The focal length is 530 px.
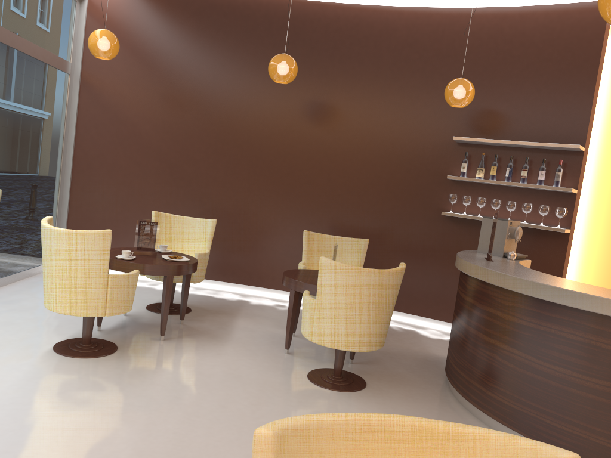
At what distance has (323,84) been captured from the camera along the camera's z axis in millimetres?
6665

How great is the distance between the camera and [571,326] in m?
3.24

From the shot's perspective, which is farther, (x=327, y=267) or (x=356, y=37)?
(x=356, y=37)

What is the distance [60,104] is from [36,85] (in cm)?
63

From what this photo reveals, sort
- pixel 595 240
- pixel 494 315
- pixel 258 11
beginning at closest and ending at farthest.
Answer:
pixel 494 315
pixel 595 240
pixel 258 11

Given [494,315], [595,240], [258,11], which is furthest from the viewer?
[258,11]

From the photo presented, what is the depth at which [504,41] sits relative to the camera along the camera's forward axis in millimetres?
6000

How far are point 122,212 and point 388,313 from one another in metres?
4.32

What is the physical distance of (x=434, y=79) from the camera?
20.8ft

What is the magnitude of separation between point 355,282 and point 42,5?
188 inches

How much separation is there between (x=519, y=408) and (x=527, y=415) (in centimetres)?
6

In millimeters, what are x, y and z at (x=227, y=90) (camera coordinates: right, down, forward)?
(-999, -1780, 6790)

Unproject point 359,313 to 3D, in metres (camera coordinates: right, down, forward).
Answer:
(0.39, 0.62, 3.84)

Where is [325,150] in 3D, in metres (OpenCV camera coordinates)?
(0.25, -1.00, 6.71)

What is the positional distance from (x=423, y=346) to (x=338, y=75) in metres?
3.44

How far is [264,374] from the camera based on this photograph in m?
4.17

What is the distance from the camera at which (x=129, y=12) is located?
22.1 ft

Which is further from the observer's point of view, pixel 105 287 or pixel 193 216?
pixel 193 216

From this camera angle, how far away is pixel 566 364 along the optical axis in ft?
10.7

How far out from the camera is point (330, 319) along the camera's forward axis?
388 centimetres

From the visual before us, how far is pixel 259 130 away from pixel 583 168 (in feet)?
12.4

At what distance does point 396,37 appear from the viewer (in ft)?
21.1

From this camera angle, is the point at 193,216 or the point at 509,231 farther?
the point at 193,216
